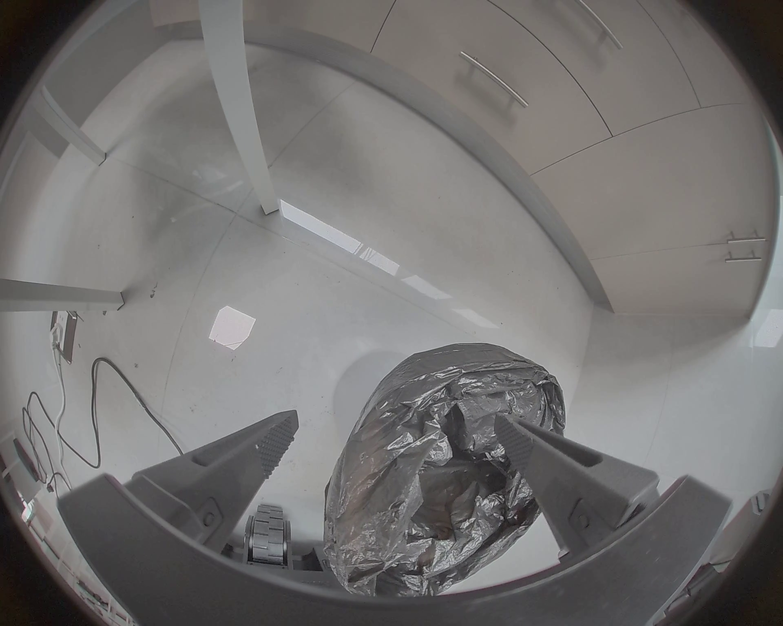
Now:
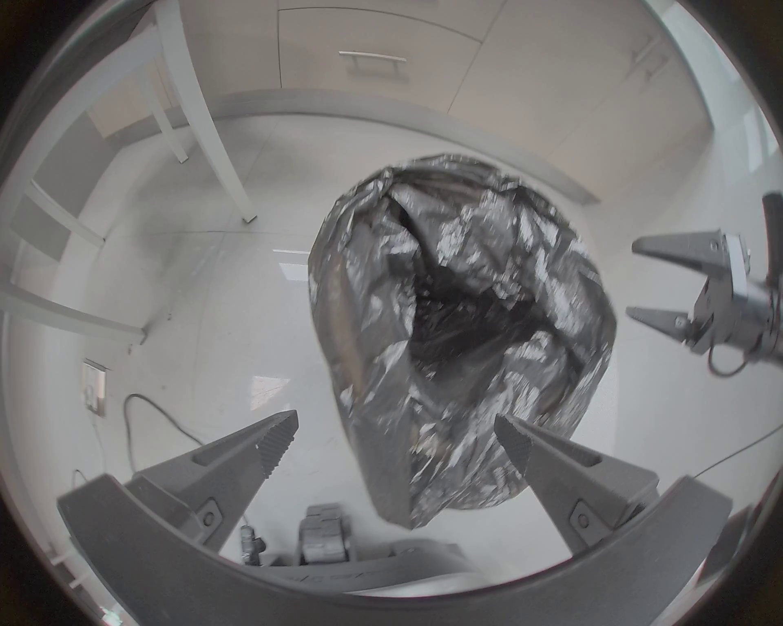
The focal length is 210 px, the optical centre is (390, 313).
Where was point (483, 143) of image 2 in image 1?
[543, 214]
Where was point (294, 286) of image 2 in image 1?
[296, 315]
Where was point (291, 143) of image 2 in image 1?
[352, 123]
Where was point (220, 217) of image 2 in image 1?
[237, 190]
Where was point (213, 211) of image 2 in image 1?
[232, 177]
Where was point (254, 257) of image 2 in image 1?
[261, 262]
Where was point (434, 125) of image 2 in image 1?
[508, 174]
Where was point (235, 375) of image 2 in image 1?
[213, 383]
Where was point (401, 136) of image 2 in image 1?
[471, 170]
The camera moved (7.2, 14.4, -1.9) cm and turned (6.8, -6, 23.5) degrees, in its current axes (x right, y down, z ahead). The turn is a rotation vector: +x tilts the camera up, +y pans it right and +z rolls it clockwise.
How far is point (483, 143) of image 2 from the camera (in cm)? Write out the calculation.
Match in image 1: (543, 214)
Lens distortion: too large to triangulate
Estimated depth ≈ 54.6 cm
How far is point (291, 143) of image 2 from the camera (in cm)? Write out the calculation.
Match in image 1: (352, 123)
Lens distortion: too large to triangulate
Estimated depth ≈ 43.0 cm
